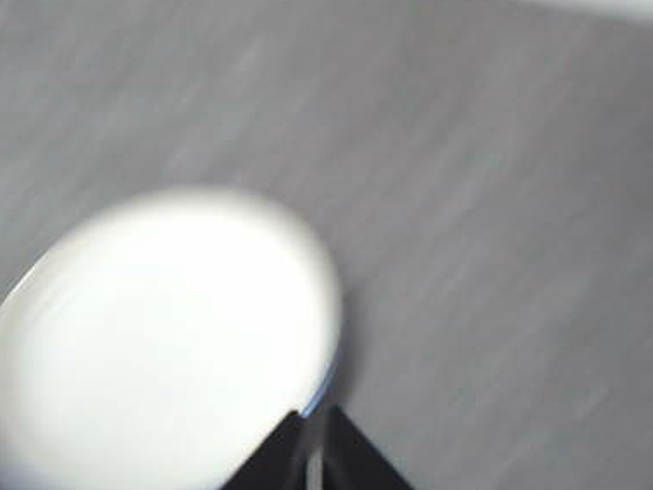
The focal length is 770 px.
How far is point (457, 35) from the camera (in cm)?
69.6
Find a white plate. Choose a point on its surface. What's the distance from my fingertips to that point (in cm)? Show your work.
Where the fingertips would meet: pixel (316, 434), depth ≈ 12.3 cm
White plate: pixel (176, 323), depth ≈ 48.9 cm
Ahead = object depth - fingertip depth = 48.9 - 12.3 = 36.6 cm
Right of the fingertips ≈ -8.5 cm
Down from the fingertips ≈ 1.8 cm
Straight-line distance = sqrt(ahead^2 + right^2 + down^2) = sqrt(36.6^2 + (-8.5)^2 + 1.8^2) = 37.6 cm
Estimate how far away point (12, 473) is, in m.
0.434
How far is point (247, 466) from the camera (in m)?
0.101
